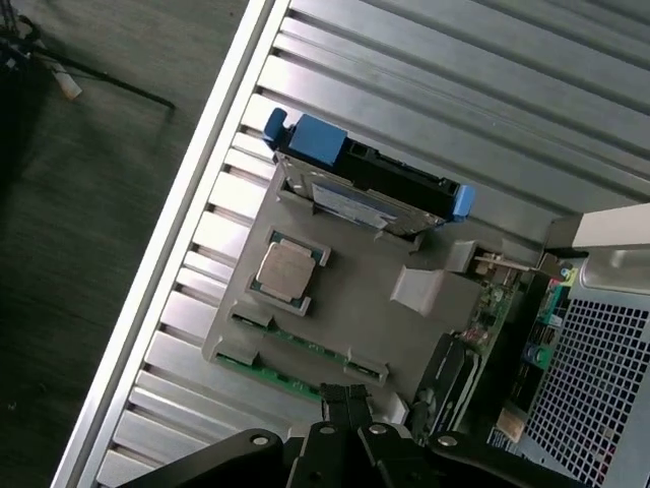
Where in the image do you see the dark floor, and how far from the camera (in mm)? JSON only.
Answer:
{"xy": [91, 224], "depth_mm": 1232}

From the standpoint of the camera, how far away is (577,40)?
1.237 ft

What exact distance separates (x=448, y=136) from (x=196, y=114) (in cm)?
105.6

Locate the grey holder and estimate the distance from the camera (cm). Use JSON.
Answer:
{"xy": [355, 299], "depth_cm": 36.2}

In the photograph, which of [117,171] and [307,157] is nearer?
[307,157]

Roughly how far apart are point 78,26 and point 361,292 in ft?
4.71

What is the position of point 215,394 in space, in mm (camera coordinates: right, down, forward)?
(-100, 135, 369)

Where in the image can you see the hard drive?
[355, 202]

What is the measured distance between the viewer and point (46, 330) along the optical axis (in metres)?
1.22

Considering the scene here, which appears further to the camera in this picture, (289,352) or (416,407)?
(289,352)

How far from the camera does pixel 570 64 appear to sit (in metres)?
0.38

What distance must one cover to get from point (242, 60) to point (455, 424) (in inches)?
14.28

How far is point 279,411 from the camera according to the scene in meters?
0.36

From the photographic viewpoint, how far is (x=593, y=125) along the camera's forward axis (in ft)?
1.23

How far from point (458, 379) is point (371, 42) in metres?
0.31

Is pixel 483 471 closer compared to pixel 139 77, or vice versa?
pixel 483 471

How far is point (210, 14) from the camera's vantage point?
4.126 ft

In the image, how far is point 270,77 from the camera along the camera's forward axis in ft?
1.24

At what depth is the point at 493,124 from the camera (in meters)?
0.37

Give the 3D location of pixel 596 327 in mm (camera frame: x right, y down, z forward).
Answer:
(188, 55, 274)
